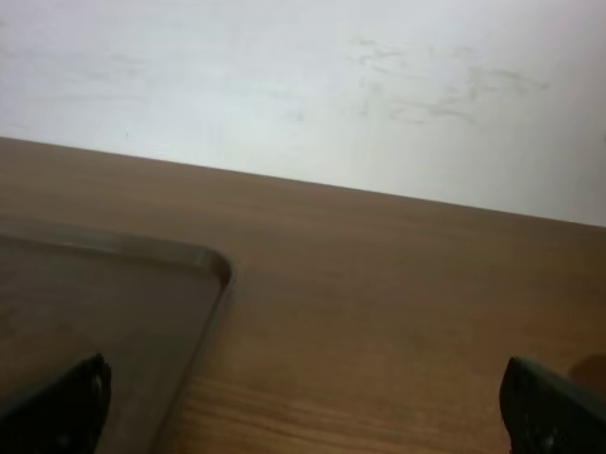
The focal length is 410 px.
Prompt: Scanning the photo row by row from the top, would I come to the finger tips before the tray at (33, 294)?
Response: No.

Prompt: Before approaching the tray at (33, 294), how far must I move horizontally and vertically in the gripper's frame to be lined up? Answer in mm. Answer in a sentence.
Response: To center the tray at (33, 294) on the tool axis, the gripper moves 235 mm to the left and 129 mm down.

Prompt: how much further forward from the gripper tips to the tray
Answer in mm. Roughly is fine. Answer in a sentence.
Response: Moving straight along its axis, the tool tip reaches the level of the tray after 221 mm.

